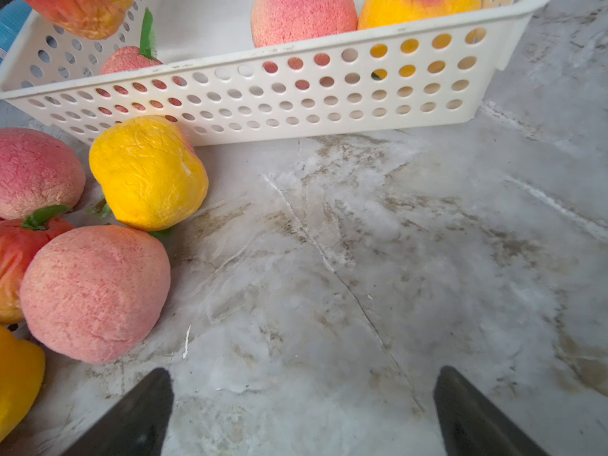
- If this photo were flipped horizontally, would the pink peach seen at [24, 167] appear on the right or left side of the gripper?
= right
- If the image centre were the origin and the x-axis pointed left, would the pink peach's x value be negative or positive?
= positive
